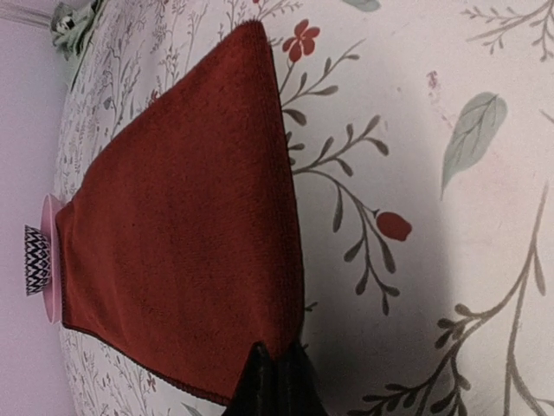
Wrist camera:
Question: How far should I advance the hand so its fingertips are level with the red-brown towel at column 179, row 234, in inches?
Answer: About 1.7 inches, forward only.

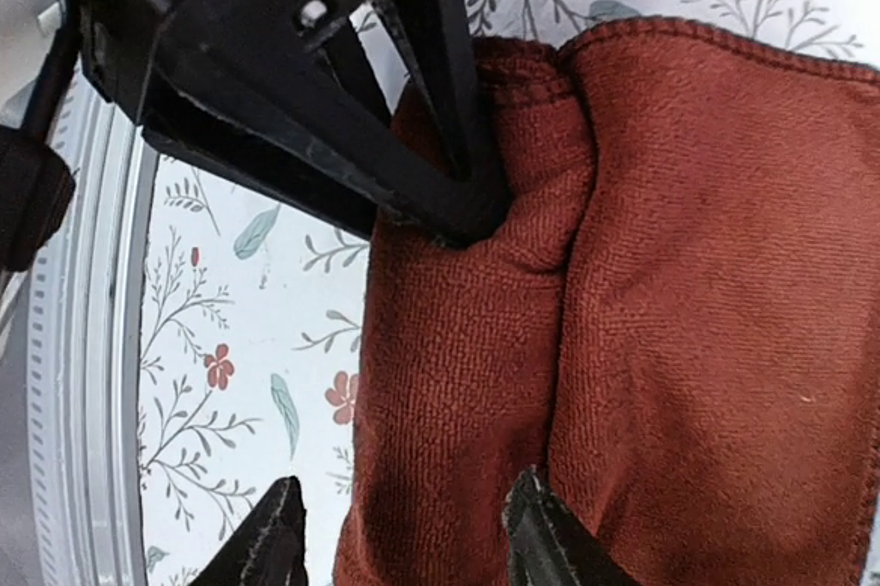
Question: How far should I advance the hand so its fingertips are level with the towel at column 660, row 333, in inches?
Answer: About 1.2 inches, forward only.

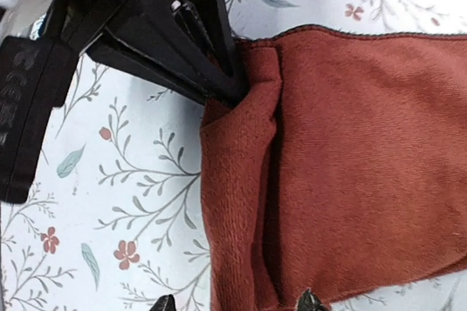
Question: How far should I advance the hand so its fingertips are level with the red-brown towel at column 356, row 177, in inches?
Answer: About 2.5 inches, forward only.

